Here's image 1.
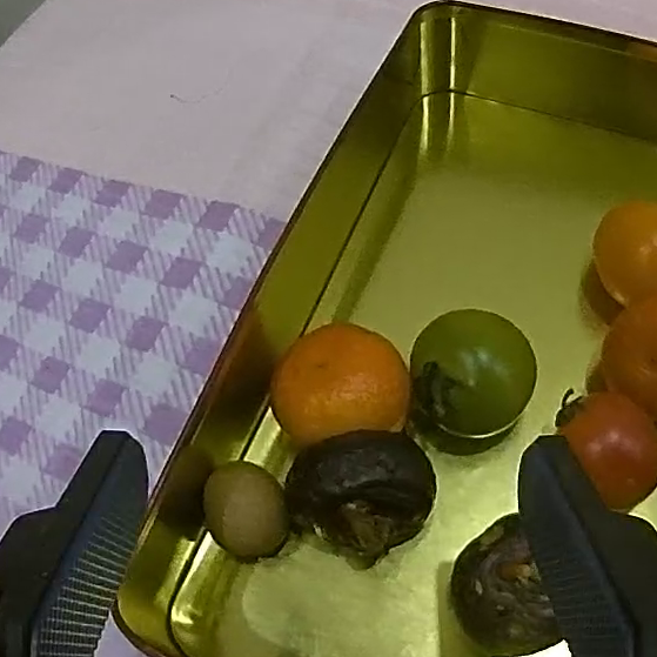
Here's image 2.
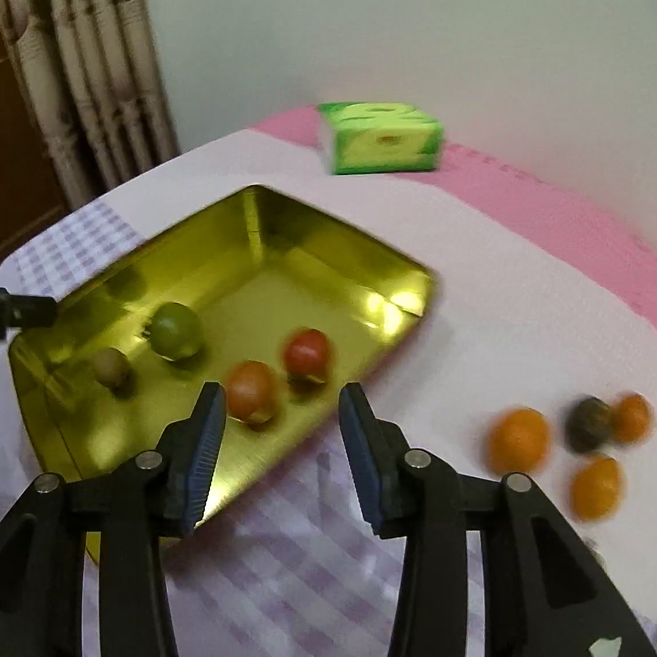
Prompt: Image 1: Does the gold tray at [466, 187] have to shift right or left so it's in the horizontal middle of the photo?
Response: Left.

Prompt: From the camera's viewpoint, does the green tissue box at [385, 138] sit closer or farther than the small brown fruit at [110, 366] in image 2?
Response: Farther.

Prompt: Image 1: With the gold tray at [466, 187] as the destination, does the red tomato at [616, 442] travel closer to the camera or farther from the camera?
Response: Farther.

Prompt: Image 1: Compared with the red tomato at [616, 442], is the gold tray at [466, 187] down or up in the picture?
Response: Up.

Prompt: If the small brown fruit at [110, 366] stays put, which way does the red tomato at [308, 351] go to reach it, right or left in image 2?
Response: Left.

